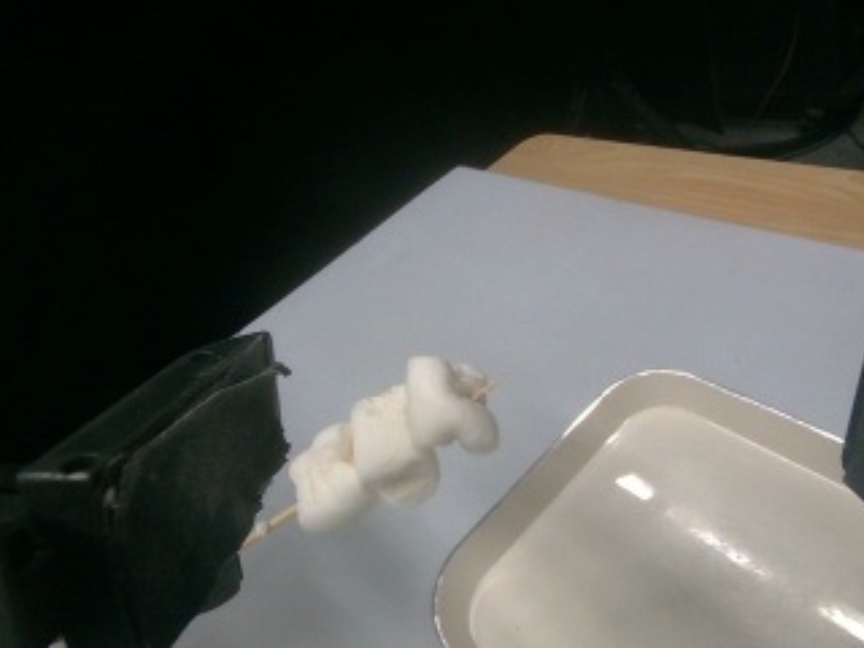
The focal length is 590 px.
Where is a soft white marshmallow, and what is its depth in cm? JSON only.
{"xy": [449, 417], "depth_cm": 13.3}
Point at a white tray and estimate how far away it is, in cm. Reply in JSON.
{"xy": [681, 533], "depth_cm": 22.8}
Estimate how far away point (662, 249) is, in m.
0.362
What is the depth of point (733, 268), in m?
0.327
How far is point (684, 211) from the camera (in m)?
0.414
